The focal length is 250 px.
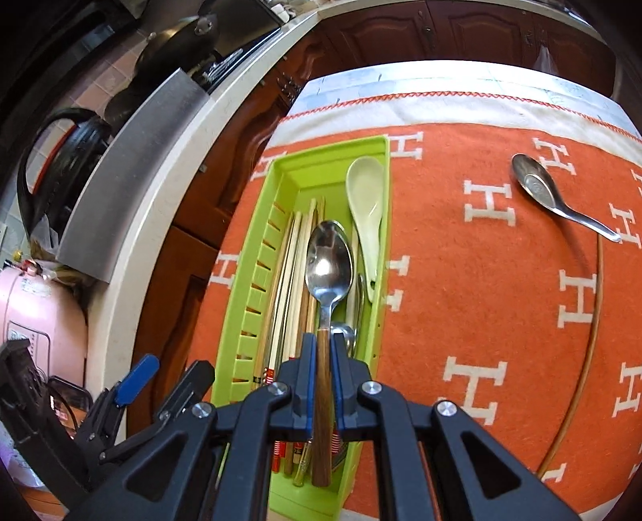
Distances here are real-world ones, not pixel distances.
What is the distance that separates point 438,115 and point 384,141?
116 millimetres

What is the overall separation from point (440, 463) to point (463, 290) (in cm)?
13.3

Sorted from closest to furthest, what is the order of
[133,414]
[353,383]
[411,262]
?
[353,383]
[411,262]
[133,414]

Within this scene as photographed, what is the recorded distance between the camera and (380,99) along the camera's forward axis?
0.848 ft

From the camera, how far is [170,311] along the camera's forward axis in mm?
290

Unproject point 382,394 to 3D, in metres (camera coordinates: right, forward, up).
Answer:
(0.020, 0.074, -0.039)

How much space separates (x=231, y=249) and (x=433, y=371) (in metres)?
0.241

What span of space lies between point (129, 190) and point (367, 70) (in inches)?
16.71

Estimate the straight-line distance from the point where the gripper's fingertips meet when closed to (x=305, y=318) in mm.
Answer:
67

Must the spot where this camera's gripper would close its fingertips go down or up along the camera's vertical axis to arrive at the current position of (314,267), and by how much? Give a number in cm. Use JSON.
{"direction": "up", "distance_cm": 4.3}

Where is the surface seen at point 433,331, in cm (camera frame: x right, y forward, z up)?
(7.8, 15.6, -3.9)

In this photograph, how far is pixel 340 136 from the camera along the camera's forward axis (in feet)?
0.861

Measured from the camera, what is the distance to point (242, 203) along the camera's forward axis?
0.294m

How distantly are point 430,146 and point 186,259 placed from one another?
1.098 feet

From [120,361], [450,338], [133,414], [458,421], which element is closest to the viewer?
[458,421]

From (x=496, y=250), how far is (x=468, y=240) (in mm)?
25

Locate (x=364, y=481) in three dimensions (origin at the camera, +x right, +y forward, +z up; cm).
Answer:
(3.1, 13.4, -15.3)

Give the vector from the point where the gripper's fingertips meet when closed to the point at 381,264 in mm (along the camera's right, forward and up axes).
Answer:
(33, 10, 43)

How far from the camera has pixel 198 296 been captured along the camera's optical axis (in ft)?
1.099

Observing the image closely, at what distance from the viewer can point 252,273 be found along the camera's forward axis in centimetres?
20.2

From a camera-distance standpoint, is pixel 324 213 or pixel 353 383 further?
pixel 324 213

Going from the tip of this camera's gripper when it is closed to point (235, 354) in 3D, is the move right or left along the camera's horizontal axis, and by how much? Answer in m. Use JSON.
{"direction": "left", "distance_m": 0.071}

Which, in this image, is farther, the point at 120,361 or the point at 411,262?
the point at 120,361

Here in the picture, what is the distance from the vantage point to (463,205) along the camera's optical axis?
173 millimetres

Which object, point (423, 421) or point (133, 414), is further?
point (133, 414)

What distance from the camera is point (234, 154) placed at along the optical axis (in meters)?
0.356

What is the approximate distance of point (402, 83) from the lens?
0.262 metres
